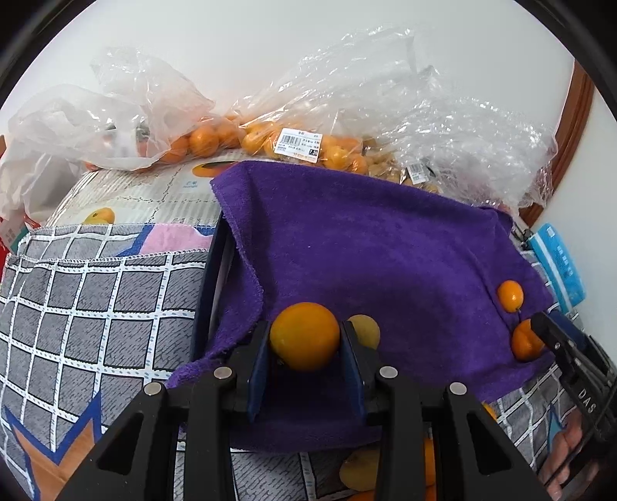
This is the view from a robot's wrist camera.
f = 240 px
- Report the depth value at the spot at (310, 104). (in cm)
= 24.8
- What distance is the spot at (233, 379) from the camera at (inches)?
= 2.8
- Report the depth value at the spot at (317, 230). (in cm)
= 19.9
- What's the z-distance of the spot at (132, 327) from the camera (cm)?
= 11.8
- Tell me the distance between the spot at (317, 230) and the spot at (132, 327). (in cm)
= 16.1
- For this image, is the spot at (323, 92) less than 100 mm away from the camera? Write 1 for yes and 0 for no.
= 0
